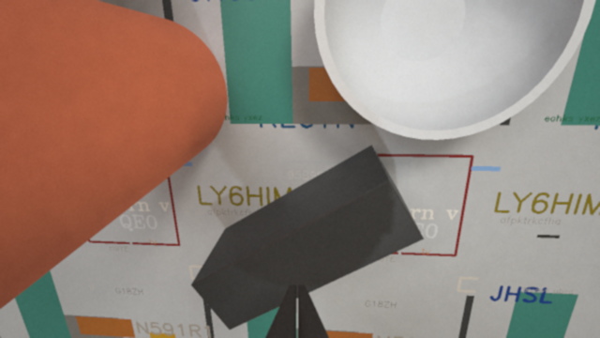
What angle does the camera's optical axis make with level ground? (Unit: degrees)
70
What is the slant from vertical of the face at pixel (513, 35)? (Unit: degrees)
44
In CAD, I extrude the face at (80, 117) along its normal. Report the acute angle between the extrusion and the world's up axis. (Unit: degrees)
89
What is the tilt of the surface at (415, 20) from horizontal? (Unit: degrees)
0
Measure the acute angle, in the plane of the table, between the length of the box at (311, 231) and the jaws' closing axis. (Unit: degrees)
33
